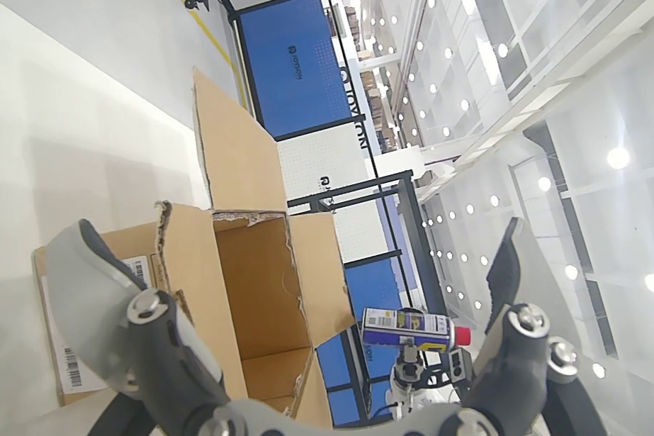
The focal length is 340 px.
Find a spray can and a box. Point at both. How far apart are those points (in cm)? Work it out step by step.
Spray can: at (382, 325), depth ≈ 60.0 cm
Box: at (259, 283), depth ≈ 56.9 cm
Gap across the image ≈ 22.5 cm
Depth gap = 60.0 − 56.9 = 3.1 cm
Total distance = √(gap across the image² + depth gap²) = √(22.5² + 3.1²) = 22.7 cm
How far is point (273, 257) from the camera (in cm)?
56.3
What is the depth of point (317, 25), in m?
3.65
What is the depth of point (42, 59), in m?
0.32
